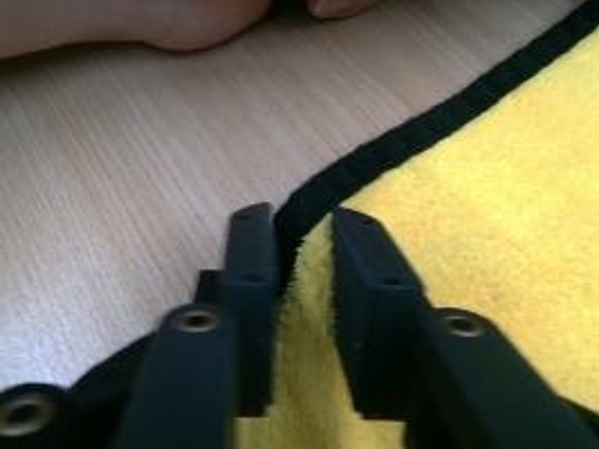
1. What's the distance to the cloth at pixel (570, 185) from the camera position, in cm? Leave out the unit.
12.6
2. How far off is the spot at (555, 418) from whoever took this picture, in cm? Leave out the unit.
5.5
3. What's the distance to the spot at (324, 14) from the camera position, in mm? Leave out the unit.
159
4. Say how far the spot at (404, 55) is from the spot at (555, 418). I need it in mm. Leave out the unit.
130
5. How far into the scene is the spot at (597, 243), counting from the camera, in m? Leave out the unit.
0.112
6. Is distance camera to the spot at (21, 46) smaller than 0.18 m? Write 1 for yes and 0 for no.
1
